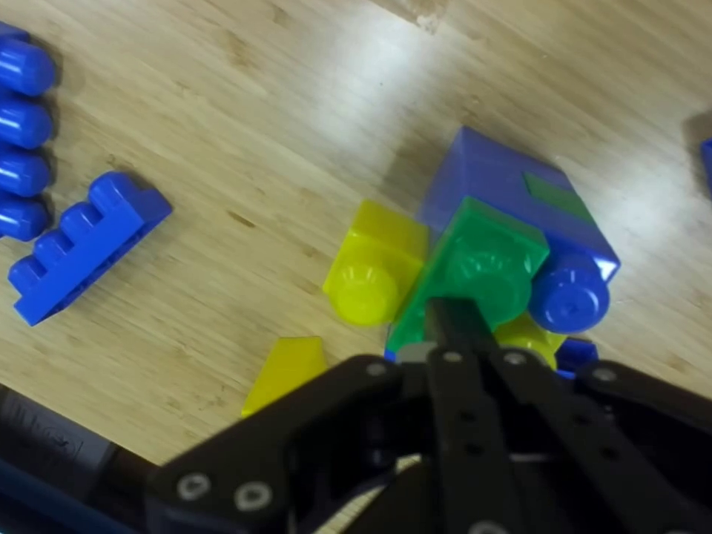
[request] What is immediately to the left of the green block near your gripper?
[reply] A yellow block with a round stud is immediately to its left.
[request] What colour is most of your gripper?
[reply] Mostly black.
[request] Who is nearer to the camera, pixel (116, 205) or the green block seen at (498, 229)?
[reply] The green block seen at (498, 229).
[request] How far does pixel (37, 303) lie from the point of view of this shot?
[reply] 35.8cm.
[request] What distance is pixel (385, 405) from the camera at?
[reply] 11.7cm.
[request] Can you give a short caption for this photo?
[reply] Colourful toy building blocks are scattered on a wooden surface beneath a robot gripper.
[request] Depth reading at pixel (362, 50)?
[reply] 27.9cm.
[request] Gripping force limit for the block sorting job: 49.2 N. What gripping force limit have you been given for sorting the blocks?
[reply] The gripping force limit is 49.2 N.
